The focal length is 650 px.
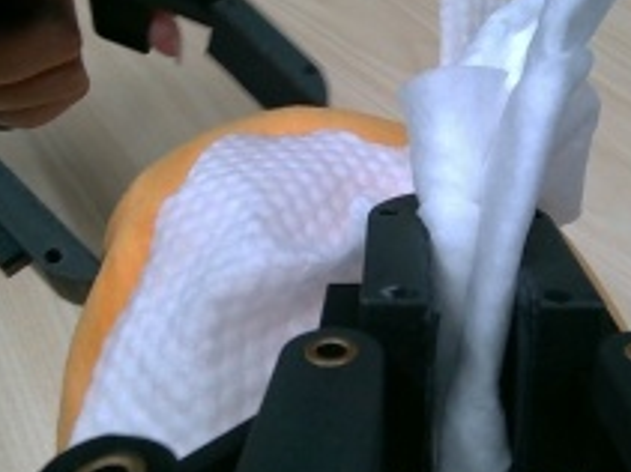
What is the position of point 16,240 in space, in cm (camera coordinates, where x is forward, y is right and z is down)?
(14.0, -6.0, 0.1)

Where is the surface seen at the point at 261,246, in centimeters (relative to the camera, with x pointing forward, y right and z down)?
(9.8, -0.8, 0.1)

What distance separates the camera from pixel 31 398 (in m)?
0.230

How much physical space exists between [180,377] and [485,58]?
2.51 inches

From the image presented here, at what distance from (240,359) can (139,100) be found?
25.5 centimetres

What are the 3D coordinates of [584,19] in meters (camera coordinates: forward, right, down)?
(0.087, 0.038, -0.031)

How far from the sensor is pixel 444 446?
81 mm

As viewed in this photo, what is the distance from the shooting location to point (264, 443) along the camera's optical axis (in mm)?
56

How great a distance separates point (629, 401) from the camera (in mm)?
58

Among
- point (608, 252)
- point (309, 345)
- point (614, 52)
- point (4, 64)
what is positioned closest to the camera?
point (309, 345)

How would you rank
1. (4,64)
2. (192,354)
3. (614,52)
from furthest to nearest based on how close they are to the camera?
(614,52) → (4,64) → (192,354)

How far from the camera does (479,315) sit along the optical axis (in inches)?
3.24

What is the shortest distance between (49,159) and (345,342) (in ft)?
0.887

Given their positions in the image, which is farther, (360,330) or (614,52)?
(614,52)

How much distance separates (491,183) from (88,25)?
1.130 ft

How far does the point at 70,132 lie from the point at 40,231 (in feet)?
0.618

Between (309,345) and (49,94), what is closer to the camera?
(309,345)

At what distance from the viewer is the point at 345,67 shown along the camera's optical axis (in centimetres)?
31.1

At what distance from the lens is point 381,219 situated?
0.303ft

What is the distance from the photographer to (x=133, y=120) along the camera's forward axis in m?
0.315

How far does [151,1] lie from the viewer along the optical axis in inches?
7.36

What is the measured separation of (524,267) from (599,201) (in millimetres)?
177

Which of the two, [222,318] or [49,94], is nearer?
[222,318]
